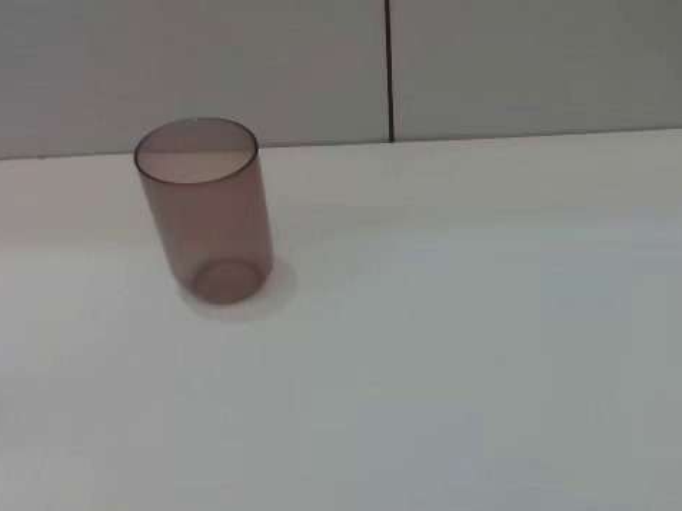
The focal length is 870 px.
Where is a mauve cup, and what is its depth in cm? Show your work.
Location: (203, 208)
Edges: (184, 120), (244, 298)
Span in the image = sqrt((244 - 184)**2 + (298 - 120)**2) = 188 px
Physical span ~ 11.5 cm
Depth = focal length * physical span / span in the image = 870 * 11.5 / 188 = 53.2 cm
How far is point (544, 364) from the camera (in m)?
0.52
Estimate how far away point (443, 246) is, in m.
0.60
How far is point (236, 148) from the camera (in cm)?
55.2
